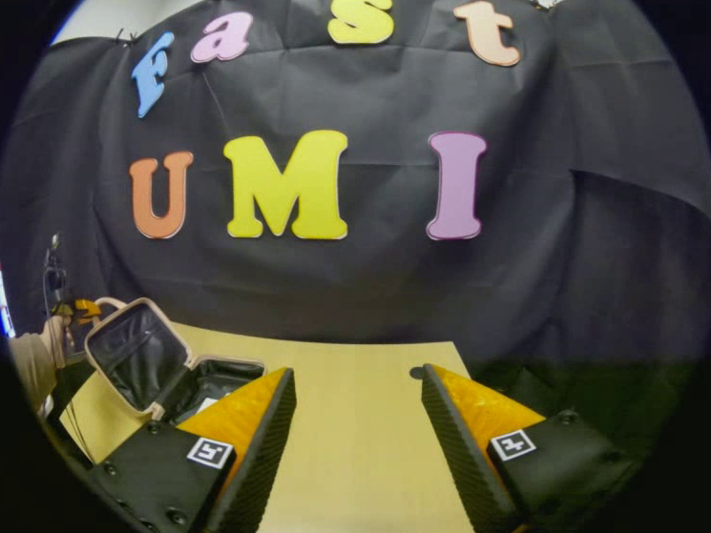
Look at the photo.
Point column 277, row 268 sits 878 mm from the camera.
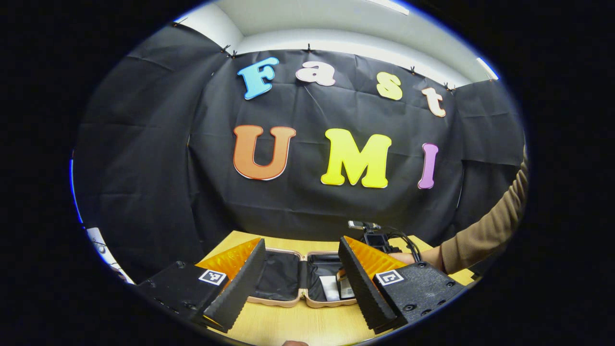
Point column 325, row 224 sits 705 mm from the camera.
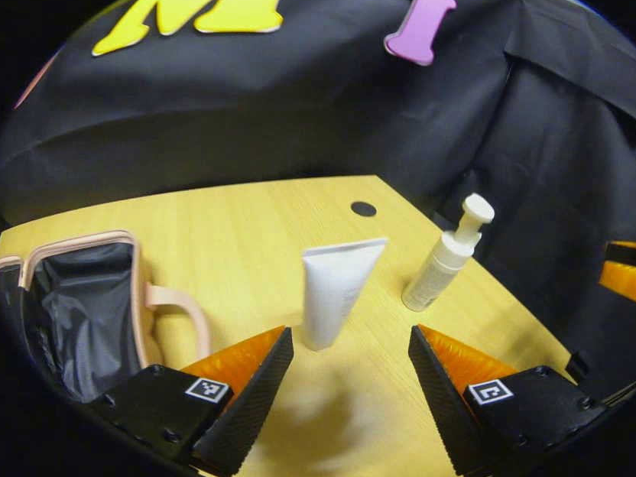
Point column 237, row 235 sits 358 mm from the camera.
